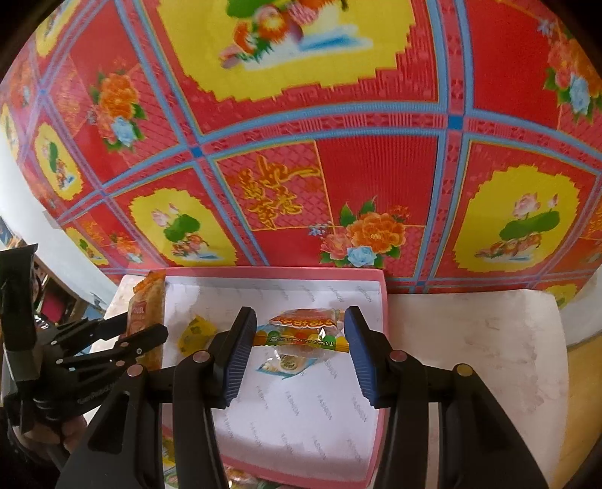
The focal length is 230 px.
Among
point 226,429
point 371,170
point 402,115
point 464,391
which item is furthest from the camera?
point 226,429

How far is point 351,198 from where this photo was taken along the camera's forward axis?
0.448 ft

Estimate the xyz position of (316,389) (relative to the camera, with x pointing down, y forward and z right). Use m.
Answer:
(0.109, 0.161, 0.012)

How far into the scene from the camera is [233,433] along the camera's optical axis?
5.71 inches

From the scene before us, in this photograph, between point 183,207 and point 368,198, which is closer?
point 368,198

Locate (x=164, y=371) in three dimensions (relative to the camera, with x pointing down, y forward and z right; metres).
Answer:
(0.045, 0.066, -0.051)

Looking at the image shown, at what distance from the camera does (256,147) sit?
0.121m

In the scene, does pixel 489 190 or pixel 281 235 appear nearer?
pixel 489 190

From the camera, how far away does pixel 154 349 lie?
0.162 meters

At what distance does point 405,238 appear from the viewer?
6.02 inches

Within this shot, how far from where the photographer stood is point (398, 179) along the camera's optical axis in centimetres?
11.8

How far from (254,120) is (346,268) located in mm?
135

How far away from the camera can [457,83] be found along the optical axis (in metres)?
0.065

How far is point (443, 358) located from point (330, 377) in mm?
95

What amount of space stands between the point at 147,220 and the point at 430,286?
0.282 meters

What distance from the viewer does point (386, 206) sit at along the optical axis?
13.5 cm

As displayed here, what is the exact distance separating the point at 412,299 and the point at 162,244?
0.263 m

